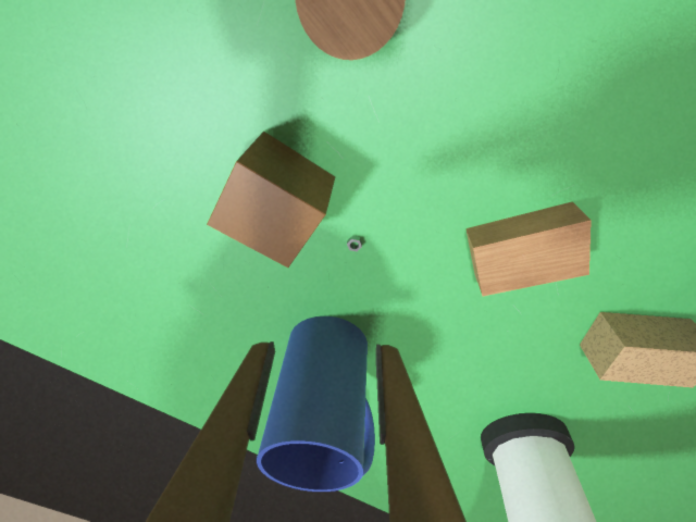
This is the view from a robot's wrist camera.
**Checking: how far is the mug at x=320, y=410 from my camera right now, in cm? Reply in plain English.**
The z-distance from the camera to the mug at x=320, y=410 is 23.3 centimeters.

**How far does the nut at x=355, y=247 lie from the point of view of this shot, in cm? Reply in plain English.**
Relative to the camera, the nut at x=355, y=247 sits at a depth of 25.7 centimeters.

**In this picture, how far from the camera is the box at x=642, y=349, in cm? Reply in plain English.**
In camera coordinates, the box at x=642, y=349 has a depth of 24.9 centimeters.

**Tell me how far into the scene the block at x=273, y=200 sits, measured from the camera. (Unit: cm) Reply in plain English.**
Looking through the camera, the block at x=273, y=200 is about 18.4 centimeters away.

**Checking: how far is the surface at x=511, y=272 from my camera right now, in cm? Reply in plain English.**
The camera sees the surface at x=511, y=272 at a depth of 23.3 centimeters.

**Camera distance of the surface at x=440, y=2, in cm? Reply in plain English.**
The surface at x=440, y=2 has a depth from the camera of 17.2 centimeters.

**The surface at x=293, y=343 vs the surface at x=613, y=189, which is nearer the lens? Reply in plain English.**
Out of the surface at x=293, y=343 and the surface at x=613, y=189, closest to the camera is the surface at x=613, y=189.

